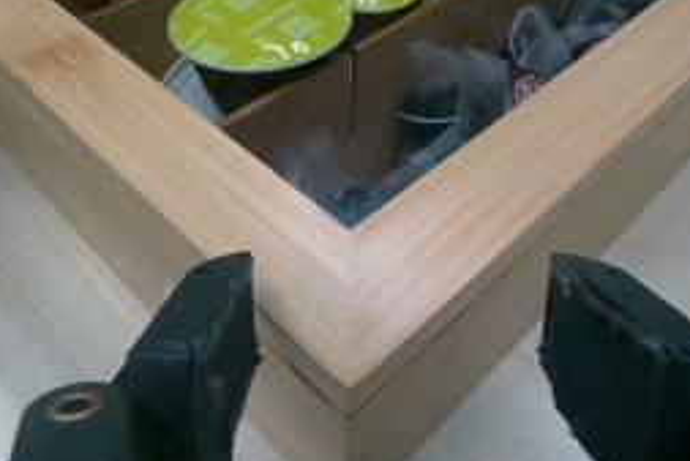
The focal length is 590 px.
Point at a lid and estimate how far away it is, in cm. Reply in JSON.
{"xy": [263, 20], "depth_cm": 17.0}
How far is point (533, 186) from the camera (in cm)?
12.4
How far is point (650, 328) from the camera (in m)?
0.072
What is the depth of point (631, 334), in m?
0.073
